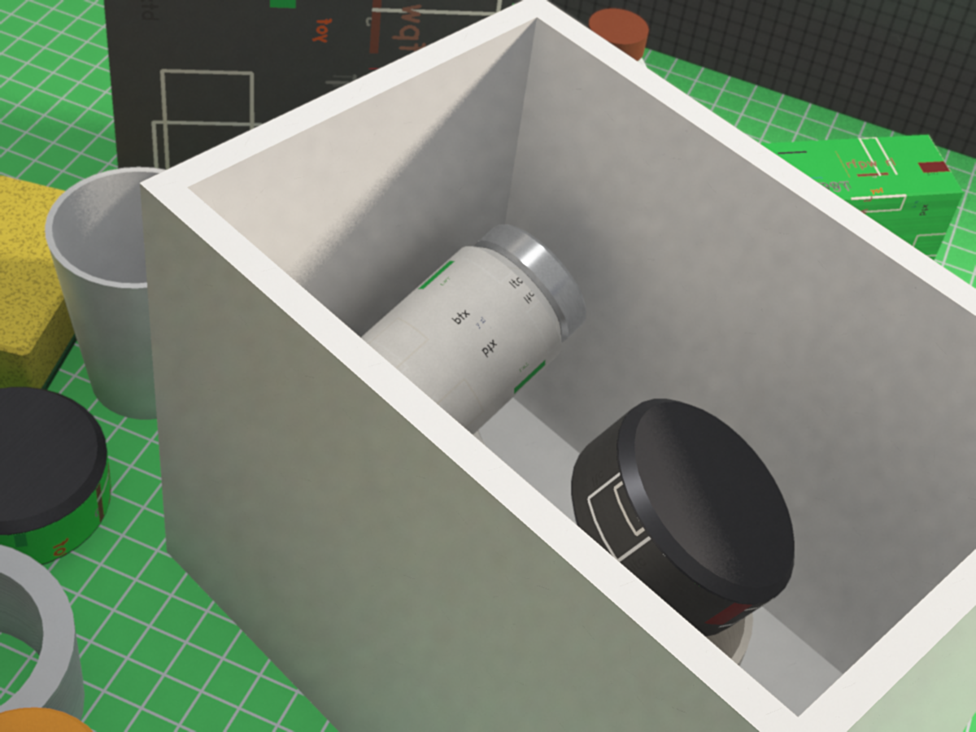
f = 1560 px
Weighing the spot at (x=341, y=39) against the can seen at (x=686, y=511) for camera distance, the nearer is the can seen at (x=686, y=511).
Weighing the spot at (x=388, y=556) against the spot at (x=348, y=692) for camera distance, the nearer is the spot at (x=388, y=556).
Weighing the spot at (x=769, y=638) against the spot at (x=457, y=424) for camera distance, the nearer is the spot at (x=457, y=424).
Relative to the camera, the spot at (x=119, y=21) sits at a depth of 75.3 cm.
The distance between the camera and the spot at (x=427, y=228) comes out to 68.1 cm.
